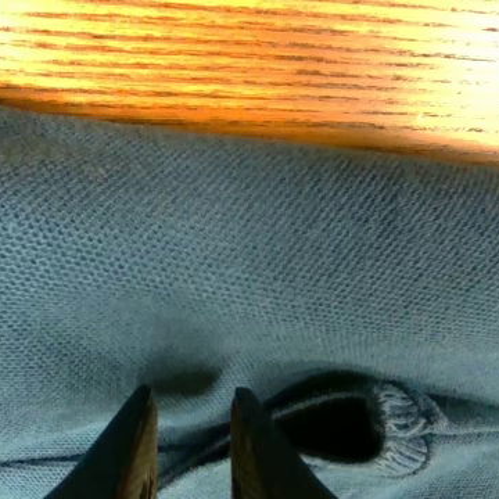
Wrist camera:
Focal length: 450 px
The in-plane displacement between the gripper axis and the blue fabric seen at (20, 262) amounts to 2.5 centimeters to the left and 4.1 centimeters up.
